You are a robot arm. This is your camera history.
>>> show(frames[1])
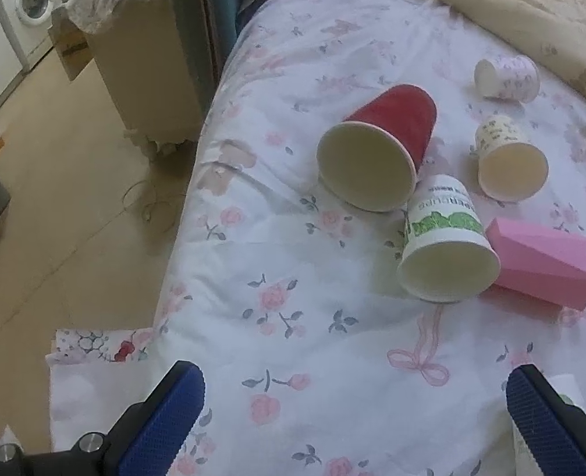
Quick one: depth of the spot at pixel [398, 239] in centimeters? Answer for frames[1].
29.3cm.
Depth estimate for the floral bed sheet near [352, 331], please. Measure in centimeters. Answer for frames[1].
25.1cm.
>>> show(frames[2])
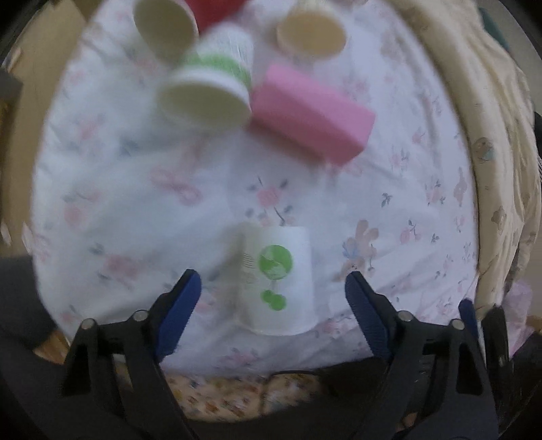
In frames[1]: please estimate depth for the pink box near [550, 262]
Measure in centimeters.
21.7cm.
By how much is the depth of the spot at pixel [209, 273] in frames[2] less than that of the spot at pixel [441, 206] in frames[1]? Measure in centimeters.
5.7cm.
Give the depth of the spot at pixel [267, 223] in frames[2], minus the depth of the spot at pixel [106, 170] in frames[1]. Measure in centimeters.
-87.2cm.
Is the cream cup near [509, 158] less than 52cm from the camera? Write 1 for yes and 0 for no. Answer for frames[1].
1
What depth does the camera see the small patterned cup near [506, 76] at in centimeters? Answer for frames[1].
36.3cm.
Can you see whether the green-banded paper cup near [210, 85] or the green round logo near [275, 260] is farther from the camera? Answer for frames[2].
The green round logo.
